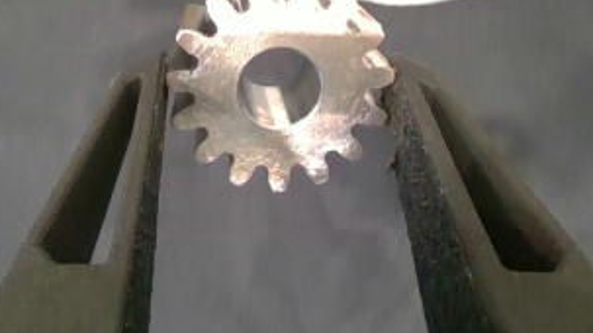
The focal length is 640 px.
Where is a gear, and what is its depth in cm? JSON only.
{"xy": [284, 122], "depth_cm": 11.9}
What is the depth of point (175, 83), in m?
0.115
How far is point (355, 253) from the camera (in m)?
0.234
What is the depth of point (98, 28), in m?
0.207
